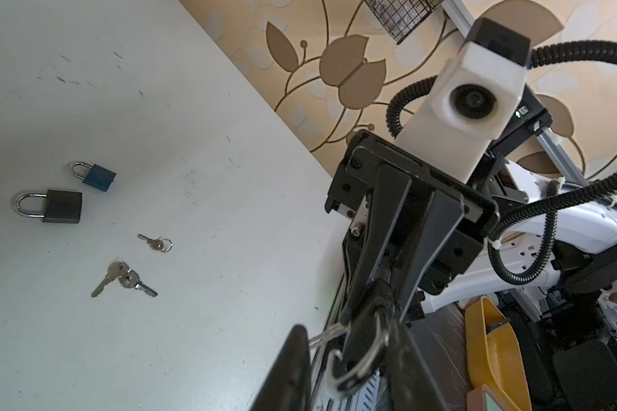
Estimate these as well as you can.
Toward the black padlock located at (63, 201), the key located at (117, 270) must move in the image in this vertical direction: up.
For the small blue padlock located at (98, 178) to line up with the gripper, a person would need to move it in this view to the right.
The vertical direction in the picture that takes the key to the small blue padlock located at (98, 178) is up.
Horizontally, the gripper falls on this side of the key in the photo: right
In image coordinates, the gripper lies on the following side of the black padlock located at (63, 201): right.
